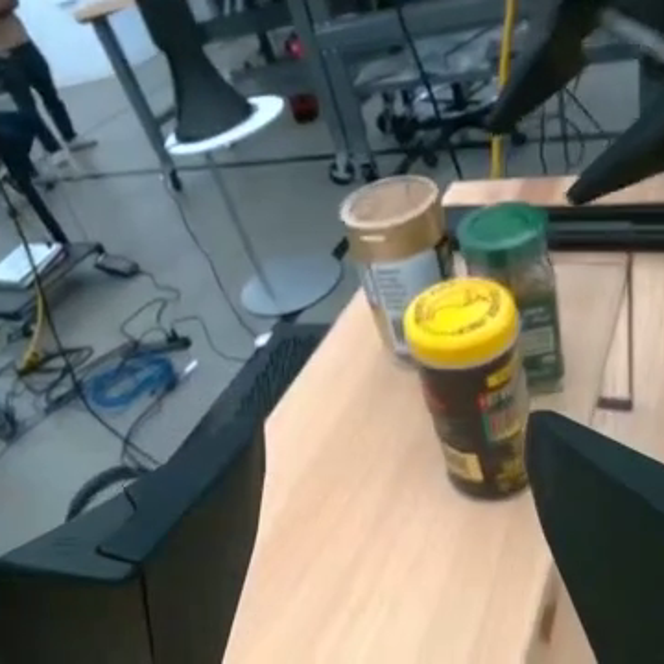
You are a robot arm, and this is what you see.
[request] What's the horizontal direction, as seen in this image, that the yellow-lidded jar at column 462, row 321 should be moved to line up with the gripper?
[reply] left
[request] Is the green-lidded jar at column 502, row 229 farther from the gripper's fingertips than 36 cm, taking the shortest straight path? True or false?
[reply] false
